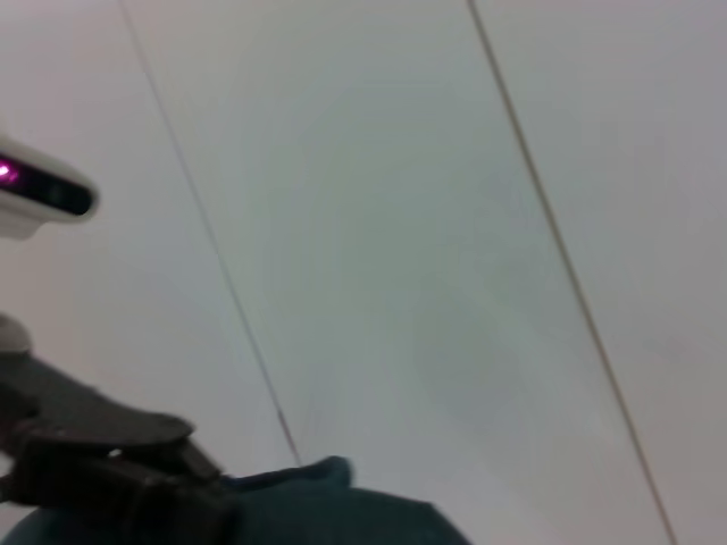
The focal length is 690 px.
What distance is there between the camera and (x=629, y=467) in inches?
18.51

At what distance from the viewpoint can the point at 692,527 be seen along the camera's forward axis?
455mm

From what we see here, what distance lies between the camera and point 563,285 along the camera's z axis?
463 mm

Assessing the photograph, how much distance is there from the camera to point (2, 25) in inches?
29.20
